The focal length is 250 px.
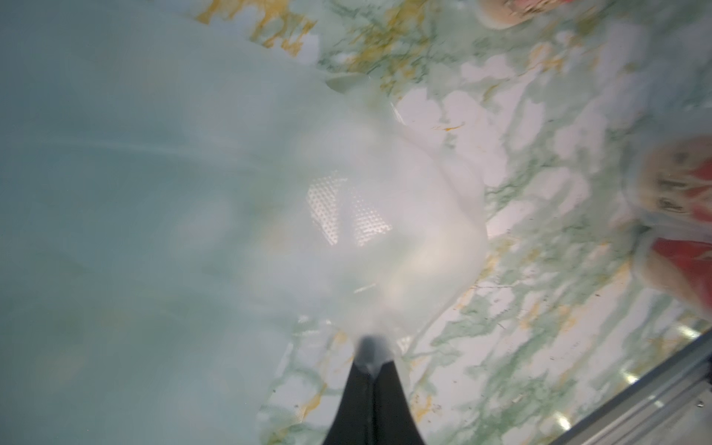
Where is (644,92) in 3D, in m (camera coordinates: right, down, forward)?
(0.242, -0.095, 0.216)

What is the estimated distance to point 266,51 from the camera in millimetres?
142

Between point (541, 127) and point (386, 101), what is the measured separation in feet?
0.430

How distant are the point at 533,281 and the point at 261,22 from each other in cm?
28.7

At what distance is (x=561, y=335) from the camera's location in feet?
0.870

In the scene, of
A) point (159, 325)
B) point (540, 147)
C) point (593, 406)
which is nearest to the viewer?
point (159, 325)

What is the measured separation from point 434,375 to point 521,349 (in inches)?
3.84

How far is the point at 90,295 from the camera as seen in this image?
150 millimetres

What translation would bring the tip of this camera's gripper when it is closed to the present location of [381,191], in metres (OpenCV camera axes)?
(0.010, -0.062, 0.082)

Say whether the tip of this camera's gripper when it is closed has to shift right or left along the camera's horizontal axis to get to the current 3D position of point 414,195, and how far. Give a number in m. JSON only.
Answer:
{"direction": "right", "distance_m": 0.035}

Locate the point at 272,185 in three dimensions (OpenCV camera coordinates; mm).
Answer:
(-61, -15, 159)

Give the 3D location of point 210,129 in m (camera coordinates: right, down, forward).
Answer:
(-0.091, -0.044, 0.144)

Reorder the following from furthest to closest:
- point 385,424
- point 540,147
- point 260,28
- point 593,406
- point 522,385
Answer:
point 593,406 > point 522,385 > point 540,147 > point 260,28 > point 385,424

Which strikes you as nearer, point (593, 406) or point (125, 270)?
point (125, 270)

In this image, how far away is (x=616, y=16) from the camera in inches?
7.52

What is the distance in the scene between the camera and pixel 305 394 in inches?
8.05

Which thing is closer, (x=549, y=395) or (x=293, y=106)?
(x=293, y=106)

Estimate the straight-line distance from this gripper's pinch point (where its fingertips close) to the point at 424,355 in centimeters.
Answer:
15.8

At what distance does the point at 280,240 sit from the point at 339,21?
13.3cm

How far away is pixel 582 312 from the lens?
0.265 m

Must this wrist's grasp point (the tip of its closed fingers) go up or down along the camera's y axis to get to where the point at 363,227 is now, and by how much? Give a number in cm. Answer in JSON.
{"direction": "up", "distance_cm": 3.8}

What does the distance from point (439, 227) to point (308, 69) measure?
0.456ft

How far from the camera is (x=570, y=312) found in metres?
0.260

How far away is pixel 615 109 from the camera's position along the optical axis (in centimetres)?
21.2

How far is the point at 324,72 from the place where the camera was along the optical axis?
152 mm

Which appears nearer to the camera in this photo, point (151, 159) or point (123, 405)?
point (151, 159)

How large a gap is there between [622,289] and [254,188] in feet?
1.253
